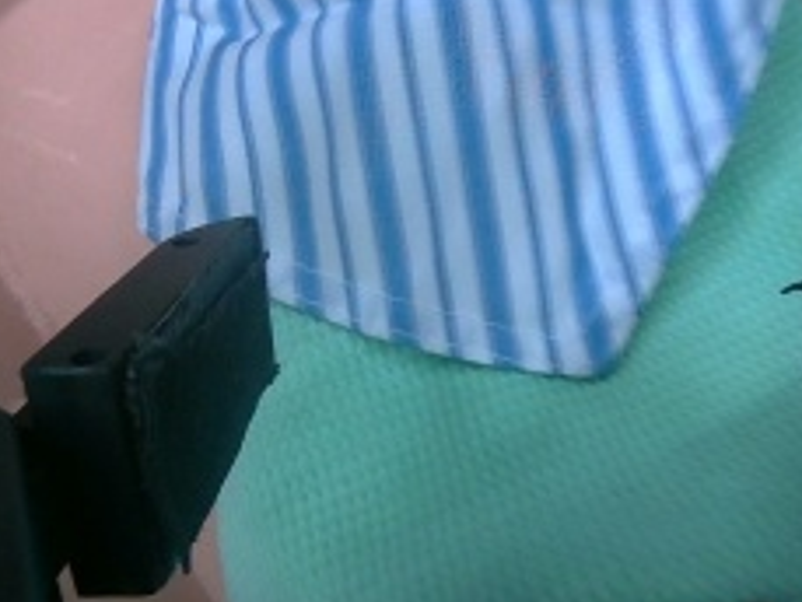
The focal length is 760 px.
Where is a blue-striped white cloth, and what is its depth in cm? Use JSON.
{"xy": [457, 71], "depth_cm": 15.2}
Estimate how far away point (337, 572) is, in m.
0.143
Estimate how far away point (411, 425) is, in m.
0.149
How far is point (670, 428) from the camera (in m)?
0.139
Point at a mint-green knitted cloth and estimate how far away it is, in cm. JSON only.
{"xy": [481, 516], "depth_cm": 14.4}
